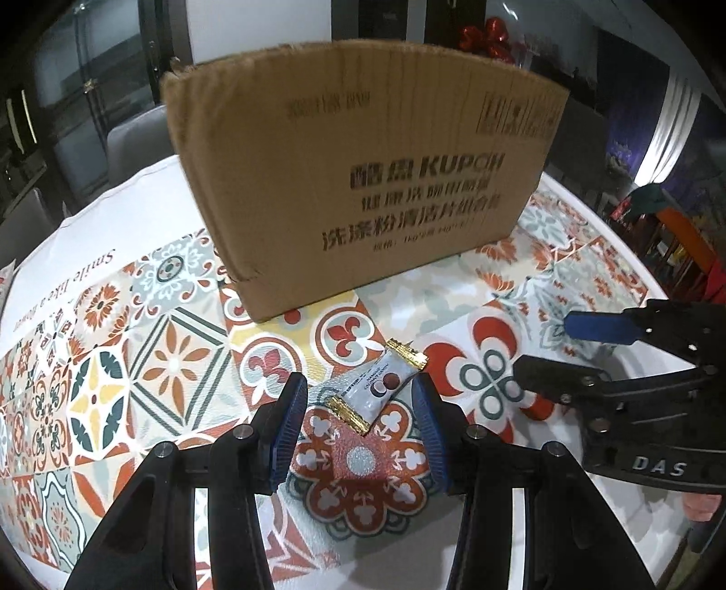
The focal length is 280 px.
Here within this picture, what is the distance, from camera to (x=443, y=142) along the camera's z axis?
11.4cm

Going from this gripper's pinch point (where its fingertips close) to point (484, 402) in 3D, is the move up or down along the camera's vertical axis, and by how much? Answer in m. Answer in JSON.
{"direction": "down", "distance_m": 0.020}

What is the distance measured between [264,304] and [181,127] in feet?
0.36

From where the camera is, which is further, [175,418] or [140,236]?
[140,236]

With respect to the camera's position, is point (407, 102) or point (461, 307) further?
point (461, 307)

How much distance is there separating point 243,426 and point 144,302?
0.603 feet

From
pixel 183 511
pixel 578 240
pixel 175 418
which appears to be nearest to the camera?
pixel 183 511

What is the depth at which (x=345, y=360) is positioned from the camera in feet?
0.53

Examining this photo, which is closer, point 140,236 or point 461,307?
point 461,307

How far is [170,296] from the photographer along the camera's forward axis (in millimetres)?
187

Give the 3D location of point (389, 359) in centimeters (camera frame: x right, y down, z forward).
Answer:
(1.6, 2.7, 15.0)

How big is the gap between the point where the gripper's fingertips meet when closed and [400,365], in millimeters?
29

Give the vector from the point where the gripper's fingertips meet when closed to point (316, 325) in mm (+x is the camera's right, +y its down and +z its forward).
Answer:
(-27, -24, 44)

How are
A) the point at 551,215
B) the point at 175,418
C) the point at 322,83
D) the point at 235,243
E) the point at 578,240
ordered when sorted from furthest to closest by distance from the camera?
the point at 551,215 > the point at 578,240 > the point at 175,418 > the point at 235,243 > the point at 322,83

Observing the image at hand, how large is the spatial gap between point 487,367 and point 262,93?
0.18 meters

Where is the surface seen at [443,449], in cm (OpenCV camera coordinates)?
(2.5, 4.3, 7.5)

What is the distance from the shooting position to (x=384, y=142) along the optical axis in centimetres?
10.4

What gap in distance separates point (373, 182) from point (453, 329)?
0.344ft

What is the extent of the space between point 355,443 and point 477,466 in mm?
82

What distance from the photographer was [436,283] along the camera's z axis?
7.67 inches

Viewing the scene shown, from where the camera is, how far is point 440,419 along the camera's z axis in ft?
0.29

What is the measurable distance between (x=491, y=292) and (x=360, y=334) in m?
0.10

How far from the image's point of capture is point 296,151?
0.09 metres

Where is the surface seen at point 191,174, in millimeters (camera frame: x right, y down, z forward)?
(-62, -50, 81)

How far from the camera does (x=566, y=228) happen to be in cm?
24.8

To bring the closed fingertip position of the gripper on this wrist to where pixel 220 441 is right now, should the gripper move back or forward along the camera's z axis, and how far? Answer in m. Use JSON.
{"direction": "back", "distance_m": 0.060}

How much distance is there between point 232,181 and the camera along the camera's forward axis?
0.09m
